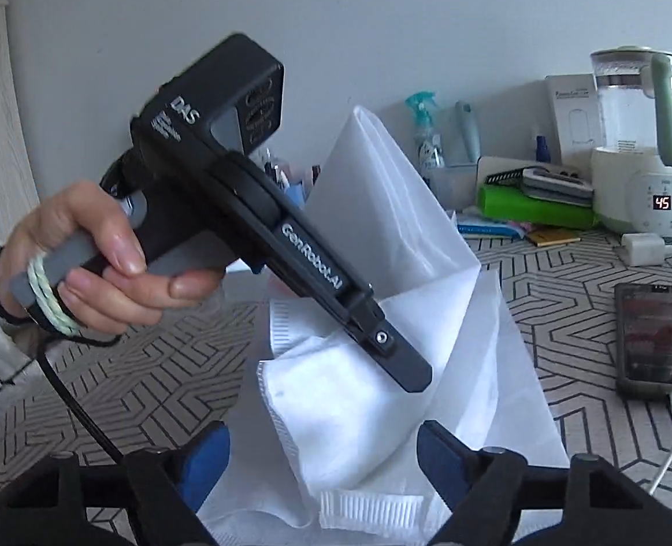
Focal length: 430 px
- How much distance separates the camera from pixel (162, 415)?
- 303mm
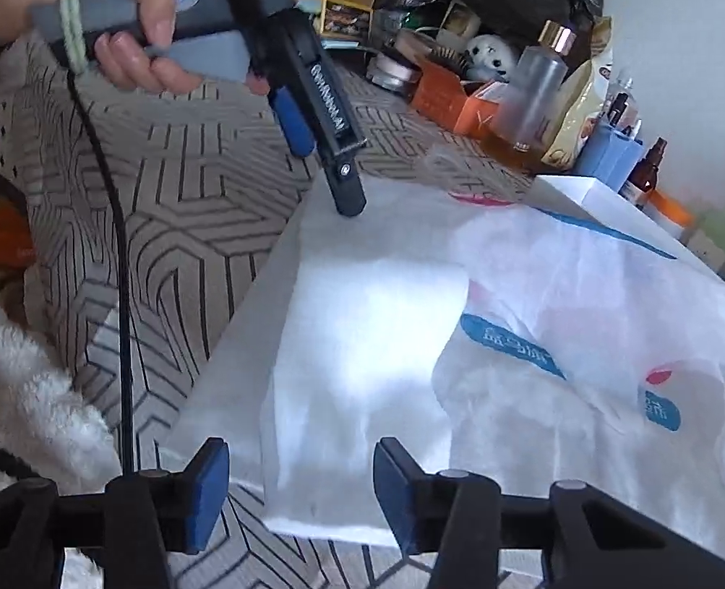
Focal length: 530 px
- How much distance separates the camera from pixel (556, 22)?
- 593mm
